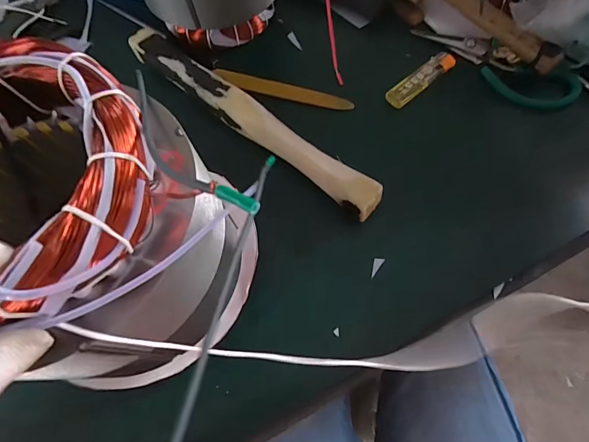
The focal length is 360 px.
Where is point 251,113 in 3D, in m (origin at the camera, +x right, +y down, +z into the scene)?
(-0.040, -0.103, 0.352)

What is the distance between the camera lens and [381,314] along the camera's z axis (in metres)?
0.29

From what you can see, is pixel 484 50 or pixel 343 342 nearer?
pixel 343 342

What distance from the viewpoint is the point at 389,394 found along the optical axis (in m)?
0.50

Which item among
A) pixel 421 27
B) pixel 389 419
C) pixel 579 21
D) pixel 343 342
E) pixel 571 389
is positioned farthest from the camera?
pixel 571 389

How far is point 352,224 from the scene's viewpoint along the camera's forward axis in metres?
0.33

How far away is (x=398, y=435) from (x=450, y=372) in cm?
10.6

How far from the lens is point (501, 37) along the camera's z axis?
0.37 meters

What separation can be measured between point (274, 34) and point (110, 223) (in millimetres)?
374

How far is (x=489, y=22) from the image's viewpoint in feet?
1.23

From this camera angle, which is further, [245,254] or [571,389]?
[571,389]

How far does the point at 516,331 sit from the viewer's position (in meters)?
1.02

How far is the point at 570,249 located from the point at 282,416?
0.28 metres

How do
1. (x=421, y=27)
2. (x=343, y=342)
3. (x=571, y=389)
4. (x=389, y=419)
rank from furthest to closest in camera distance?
(x=571, y=389)
(x=389, y=419)
(x=421, y=27)
(x=343, y=342)

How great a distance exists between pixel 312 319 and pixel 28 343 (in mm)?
198

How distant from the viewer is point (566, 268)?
1.11 metres

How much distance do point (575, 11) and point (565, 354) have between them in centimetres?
114.5

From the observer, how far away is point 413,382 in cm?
49.0

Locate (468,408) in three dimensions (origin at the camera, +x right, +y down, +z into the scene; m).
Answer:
(0.222, 0.238, 0.441)

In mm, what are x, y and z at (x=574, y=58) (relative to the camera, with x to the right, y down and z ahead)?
(296, -170, 358)

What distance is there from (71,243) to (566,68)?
0.47 meters

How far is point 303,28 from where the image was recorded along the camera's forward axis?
43.6cm

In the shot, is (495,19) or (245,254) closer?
(245,254)
